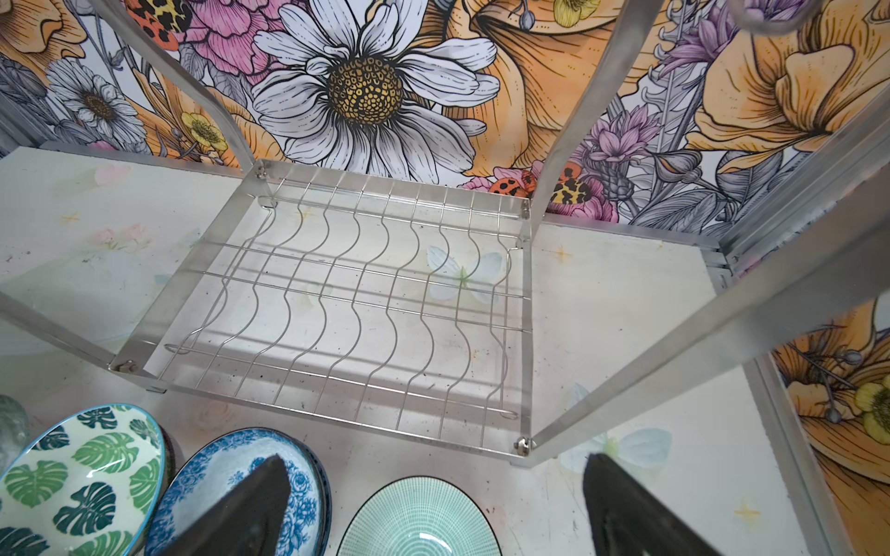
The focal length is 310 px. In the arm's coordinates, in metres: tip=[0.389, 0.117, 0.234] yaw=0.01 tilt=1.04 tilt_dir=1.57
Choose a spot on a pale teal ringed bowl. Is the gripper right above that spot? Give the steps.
Pale teal ringed bowl: pixel (418, 518)
Spot straight below the gripper: (428, 495)
Error right in the image ~ -0.007 m
Error up in the image ~ -0.013 m
Image right, in the arm's axes = (cos(yaw), sin(yaw)) = (cos(0.01), sin(0.01)) = (1.000, 0.010)
Image up, in the arm's axes = (-sin(yaw), cos(yaw)) = (-0.010, 1.000)
Move = error right * image right + error up * image up = -0.007 * (1.000, 0.010) + (-0.013) * (-0.010, 1.000) = (-0.007, -0.013) m
Target = tip + move = (0.389, 0.117) + (-0.007, -0.013) = (0.382, 0.104) m
Length of the move = sqrt((-0.007)**2 + (-0.013)**2) = 0.015 m
Lined up (within 0.02 m)? 0.015 < 0.02, so yes
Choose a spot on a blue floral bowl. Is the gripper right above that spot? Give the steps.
Blue floral bowl: pixel (218, 468)
Spot straight below the gripper: (428, 495)
Error right in the image ~ -0.165 m
Error up in the image ~ 0.019 m
Image right, in the arm's axes = (cos(yaw), sin(yaw)) = (cos(0.01), sin(0.01)) = (1.000, 0.010)
Image up, in the arm's axes = (-sin(yaw), cos(yaw)) = (-0.010, 1.000)
Move = error right * image right + error up * image up = -0.165 * (1.000, 0.010) + 0.019 * (-0.010, 1.000) = (-0.165, 0.017) m
Target = tip + move = (0.389, 0.117) + (-0.165, 0.017) = (0.224, 0.134) m
Length of the move = sqrt((-0.165)**2 + 0.017**2) = 0.166 m
Lined up (within 0.02 m)? 0.166 >= 0.02, so no
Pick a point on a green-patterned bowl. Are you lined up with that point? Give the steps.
Green-patterned bowl: pixel (81, 489)
Spot straight below the gripper: (428, 495)
Error right in the image ~ -0.285 m
Error up in the image ~ 0.008 m
Image right, in the arm's axes = (cos(yaw), sin(yaw)) = (cos(0.01), sin(0.01)) = (1.000, 0.010)
Image up, in the arm's axes = (-sin(yaw), cos(yaw)) = (-0.010, 1.000)
Move = error right * image right + error up * image up = -0.285 * (1.000, 0.010) + 0.008 * (-0.010, 1.000) = (-0.285, 0.005) m
Target = tip + move = (0.389, 0.117) + (-0.285, 0.005) = (0.104, 0.122) m
Length of the move = sqrt((-0.285)**2 + 0.005**2) = 0.285 m
Lined up (within 0.02 m)? 0.285 >= 0.02, so no
